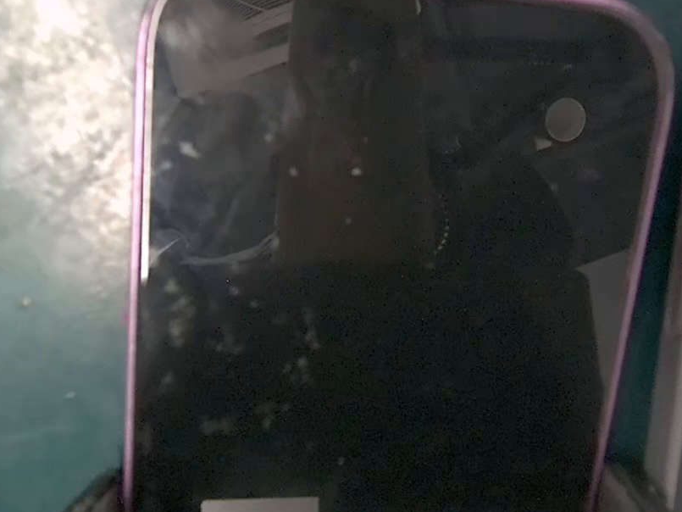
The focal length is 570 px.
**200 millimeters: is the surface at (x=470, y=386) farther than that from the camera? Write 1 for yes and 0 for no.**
0

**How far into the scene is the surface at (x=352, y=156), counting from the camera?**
Approximately 78 millimeters.

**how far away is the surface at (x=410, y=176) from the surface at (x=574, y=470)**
Approximately 52 millimeters.

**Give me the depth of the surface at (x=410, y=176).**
Approximately 80 millimeters.

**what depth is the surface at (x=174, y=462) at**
Approximately 92 millimeters.

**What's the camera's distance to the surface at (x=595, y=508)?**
Approximately 97 millimeters.

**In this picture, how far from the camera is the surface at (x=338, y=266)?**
Approximately 83 millimeters.

